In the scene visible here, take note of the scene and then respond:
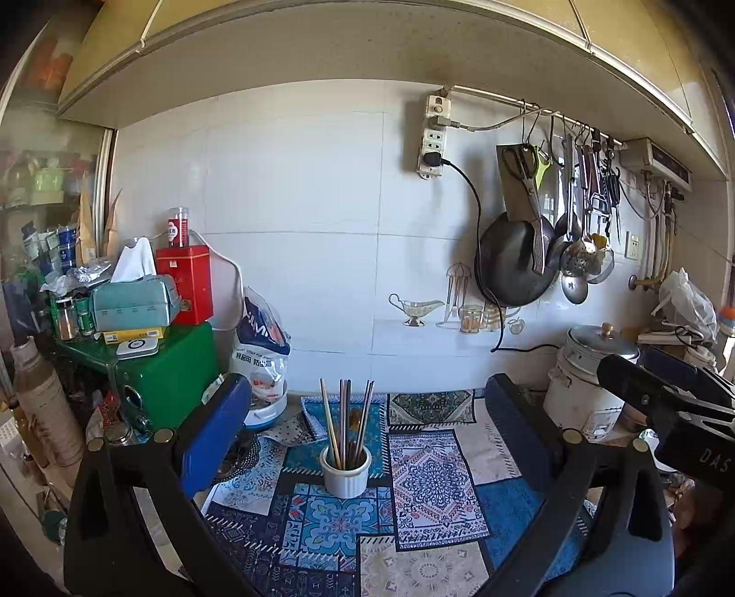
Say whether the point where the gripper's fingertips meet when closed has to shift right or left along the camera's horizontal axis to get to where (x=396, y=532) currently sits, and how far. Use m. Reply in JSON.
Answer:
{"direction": "right", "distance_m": 0.050}

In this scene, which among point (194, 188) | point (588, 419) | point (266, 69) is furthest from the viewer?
point (194, 188)

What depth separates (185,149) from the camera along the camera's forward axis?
1.837 ft

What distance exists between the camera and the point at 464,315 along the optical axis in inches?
26.20

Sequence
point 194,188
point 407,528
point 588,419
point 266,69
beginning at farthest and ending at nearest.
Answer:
point 194,188 > point 588,419 > point 266,69 > point 407,528

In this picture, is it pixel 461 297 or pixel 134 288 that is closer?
pixel 134 288

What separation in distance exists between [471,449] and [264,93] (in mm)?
998

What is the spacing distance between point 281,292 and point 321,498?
1.537 feet

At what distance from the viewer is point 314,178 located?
0.589 metres

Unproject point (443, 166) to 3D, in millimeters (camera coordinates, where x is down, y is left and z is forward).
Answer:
(-294, -169, 576)

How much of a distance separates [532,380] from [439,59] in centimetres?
86.1

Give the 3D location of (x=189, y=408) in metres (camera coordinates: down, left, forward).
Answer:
(0.251, 0.398, 0.500)

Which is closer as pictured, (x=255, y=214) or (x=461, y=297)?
(x=255, y=214)

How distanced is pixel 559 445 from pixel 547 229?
61.9cm

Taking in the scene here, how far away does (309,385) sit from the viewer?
716 millimetres

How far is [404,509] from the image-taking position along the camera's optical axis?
41.0 centimetres

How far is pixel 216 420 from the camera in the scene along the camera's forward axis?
84mm

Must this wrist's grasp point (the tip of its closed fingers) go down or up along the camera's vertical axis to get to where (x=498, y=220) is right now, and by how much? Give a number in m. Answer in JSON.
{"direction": "up", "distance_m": 0.196}

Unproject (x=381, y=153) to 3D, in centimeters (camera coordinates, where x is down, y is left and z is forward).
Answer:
(-31.7, -2.9, 57.3)

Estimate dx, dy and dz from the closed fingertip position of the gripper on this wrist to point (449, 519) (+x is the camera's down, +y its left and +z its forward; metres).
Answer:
(0.373, -0.148, 0.250)

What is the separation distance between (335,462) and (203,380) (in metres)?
0.366

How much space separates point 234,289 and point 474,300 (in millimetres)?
595

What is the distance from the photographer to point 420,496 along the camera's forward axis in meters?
0.442

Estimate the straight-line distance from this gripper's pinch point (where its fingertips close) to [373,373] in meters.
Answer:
0.598

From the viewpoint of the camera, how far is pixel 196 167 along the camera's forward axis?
57.5cm

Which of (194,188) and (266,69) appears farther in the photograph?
(194,188)

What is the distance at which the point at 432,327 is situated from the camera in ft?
2.209
